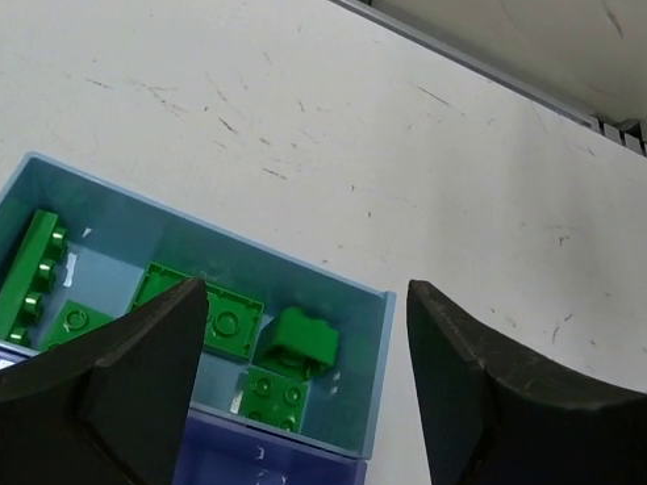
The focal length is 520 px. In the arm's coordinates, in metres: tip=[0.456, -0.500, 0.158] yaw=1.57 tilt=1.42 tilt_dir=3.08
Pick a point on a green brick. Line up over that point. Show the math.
Green brick: at (272, 398)
Where the gripper would land: (210, 391)
Offset right in the picture: about 0.028 m
Offset up in the picture: about -0.004 m
Picture right, in the arm's axes = (cos(yaw), sin(yaw)) = (cos(1.57), sin(1.57)) = (0.001, 1.000)
Picture up, in the arm's axes = (-sin(yaw), cos(yaw)) = (-1.000, 0.001)
Move = offset right * picture right + offset up * picture up = 0.028 * (0.001, 1.000) + (-0.004) * (-1.000, 0.001) = (0.004, 0.028) m
Target = tip + move = (0.456, -0.500) + (0.004, 0.028) = (0.460, -0.472) m
Distance to move = sqrt(0.004^2 + 0.028^2) = 0.028 m
Already lined up (within 0.02 m)? 0.028 >= 0.02, so no
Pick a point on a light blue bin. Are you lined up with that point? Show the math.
Light blue bin: at (120, 231)
Where the gripper would land: (210, 391)
Offset right in the picture: about -0.056 m
Offset up in the picture: about 0.060 m
Picture right, in the arm's axes = (cos(yaw), sin(yaw)) = (cos(1.57), sin(1.57)) = (0.001, 1.000)
Picture up, in the arm's axes = (-sin(yaw), cos(yaw)) = (-1.000, 0.001)
Move = offset right * picture right + offset up * picture up = -0.056 * (0.001, 1.000) + 0.060 * (-1.000, 0.001) = (-0.060, -0.056) m
Target = tip + move = (0.456, -0.500) + (-0.060, -0.056) = (0.396, -0.556) m
Distance to move = sqrt((-0.060)^2 + (-0.056)^2) = 0.082 m
Lined up (within 0.02 m)? 0.082 >= 0.02, so no
